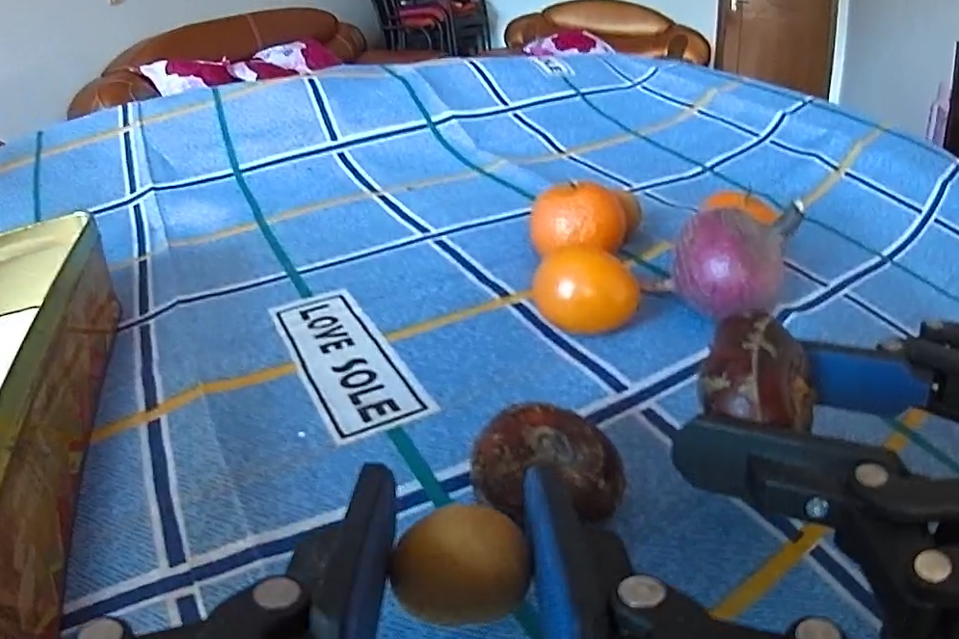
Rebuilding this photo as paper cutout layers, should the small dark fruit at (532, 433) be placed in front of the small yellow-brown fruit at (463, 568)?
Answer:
No
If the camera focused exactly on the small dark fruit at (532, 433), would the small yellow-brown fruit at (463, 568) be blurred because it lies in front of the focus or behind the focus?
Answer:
In front of the focus
